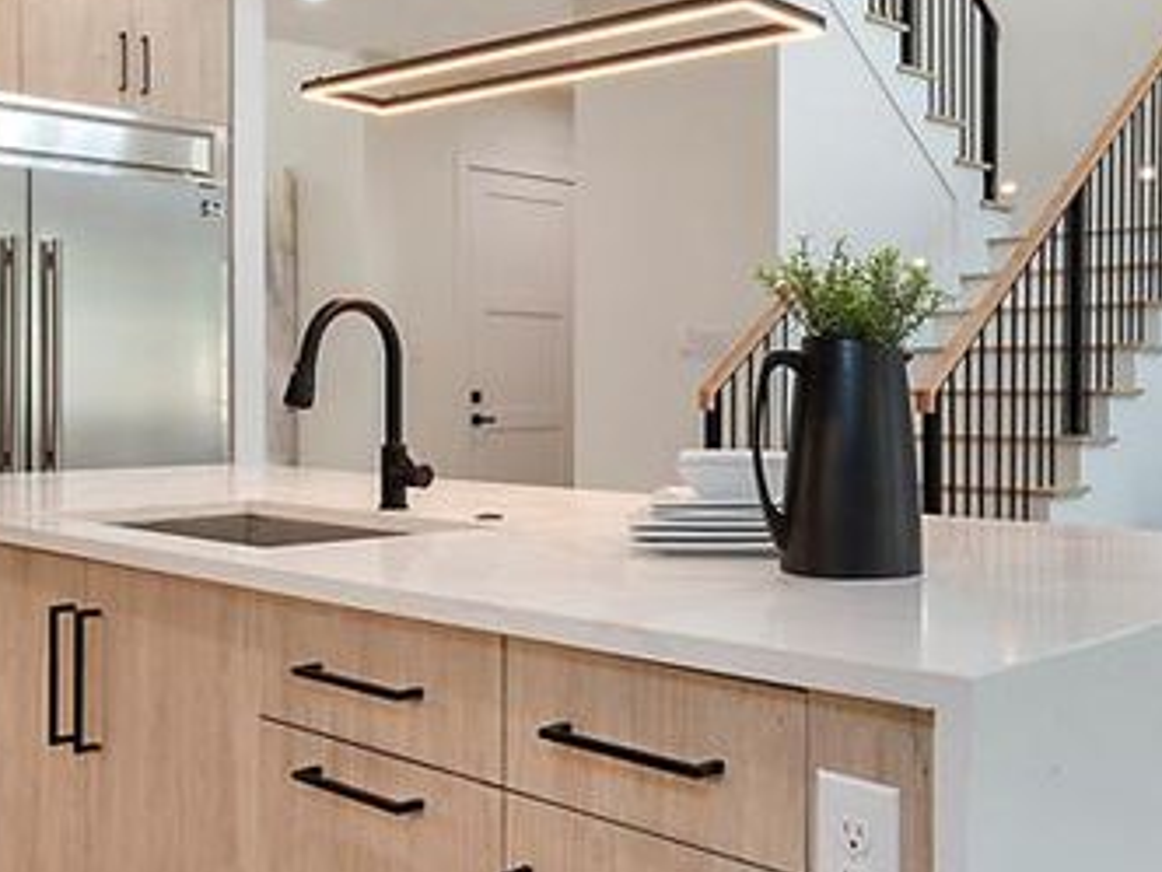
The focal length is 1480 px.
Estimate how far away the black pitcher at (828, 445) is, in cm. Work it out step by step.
Edges: (835, 337), (835, 582)
Actual span ≈ 26.3 cm
Span in pixels = 582 - 337 = 245 px
Distance from the camera = focal length · actual span / span in pixels = 1480 · 26.3 / 245 = 158.9 cm
